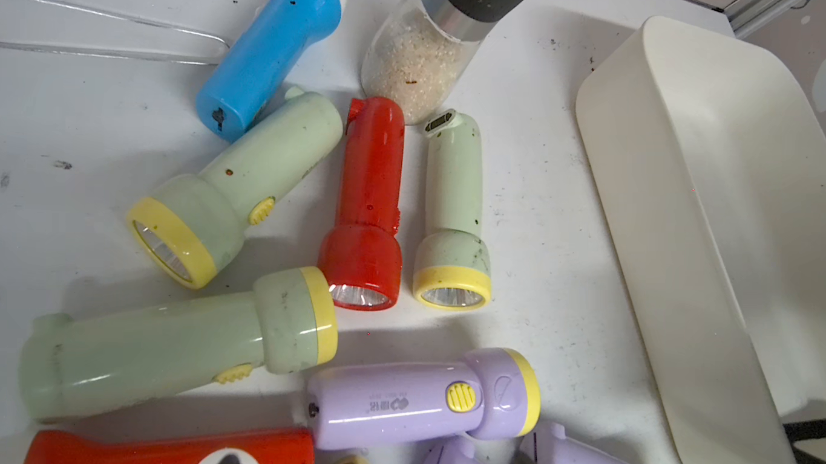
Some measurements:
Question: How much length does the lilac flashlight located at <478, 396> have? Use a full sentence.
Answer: Taking its longest dimension, the lilac flashlight located at <478, 396> measures about 121mm.

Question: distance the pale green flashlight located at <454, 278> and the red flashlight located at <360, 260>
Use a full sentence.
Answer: As the crow flies, the pale green flashlight located at <454, 278> to the red flashlight located at <360, 260> is 55mm.

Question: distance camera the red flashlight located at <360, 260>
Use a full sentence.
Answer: From where the picture was taken, the red flashlight located at <360, 260> is about 204mm away.

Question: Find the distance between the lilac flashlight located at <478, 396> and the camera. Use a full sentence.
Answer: The picture puts the lilac flashlight located at <478, 396> at a depth of 211mm.

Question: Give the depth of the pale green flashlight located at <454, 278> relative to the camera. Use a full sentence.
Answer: The scene depth at the pale green flashlight located at <454, 278> is 223mm.

